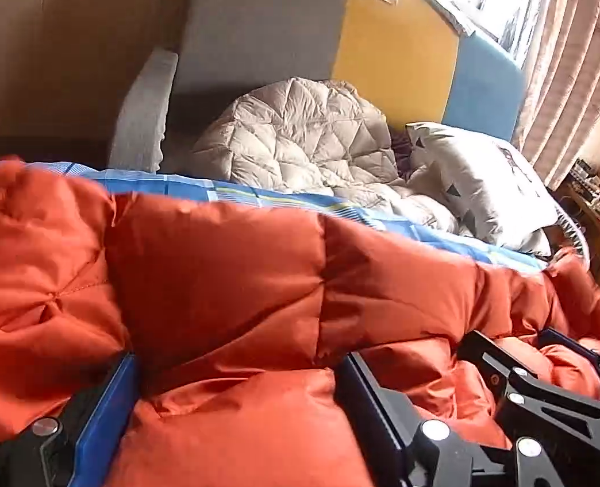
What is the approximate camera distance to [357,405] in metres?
0.091

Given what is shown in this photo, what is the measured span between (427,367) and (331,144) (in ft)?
2.096

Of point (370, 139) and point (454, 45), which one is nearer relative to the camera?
point (370, 139)

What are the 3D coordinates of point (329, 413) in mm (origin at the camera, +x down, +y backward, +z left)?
(46, -90, -9)

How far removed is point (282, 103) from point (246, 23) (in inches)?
11.06

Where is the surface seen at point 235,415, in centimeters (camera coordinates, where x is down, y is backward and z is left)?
(4.6, -8.6, 1.6)

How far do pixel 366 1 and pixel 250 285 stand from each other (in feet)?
3.075

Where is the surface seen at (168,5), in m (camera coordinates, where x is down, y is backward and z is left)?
(-0.771, -0.885, 0.372)

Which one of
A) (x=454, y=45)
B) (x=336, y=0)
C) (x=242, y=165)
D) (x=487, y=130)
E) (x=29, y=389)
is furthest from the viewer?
(x=487, y=130)

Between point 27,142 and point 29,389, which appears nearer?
point 29,389

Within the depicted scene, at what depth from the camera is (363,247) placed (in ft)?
0.480

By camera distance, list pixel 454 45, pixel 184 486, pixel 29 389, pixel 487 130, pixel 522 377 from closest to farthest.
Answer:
pixel 184 486 < pixel 29 389 < pixel 522 377 < pixel 454 45 < pixel 487 130

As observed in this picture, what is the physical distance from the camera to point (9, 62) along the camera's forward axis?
83.2cm

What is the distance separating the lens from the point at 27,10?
2.433ft

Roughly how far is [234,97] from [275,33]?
0.195 meters

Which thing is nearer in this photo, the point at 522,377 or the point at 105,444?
the point at 105,444

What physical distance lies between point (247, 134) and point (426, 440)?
572 millimetres

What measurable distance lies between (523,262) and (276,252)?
435 millimetres

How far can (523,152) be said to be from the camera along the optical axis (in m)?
1.261

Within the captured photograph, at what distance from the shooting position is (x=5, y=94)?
2.960 ft

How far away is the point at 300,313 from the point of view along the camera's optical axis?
0.128 meters

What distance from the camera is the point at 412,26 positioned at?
82.4 centimetres

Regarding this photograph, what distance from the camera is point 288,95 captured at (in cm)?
65.2
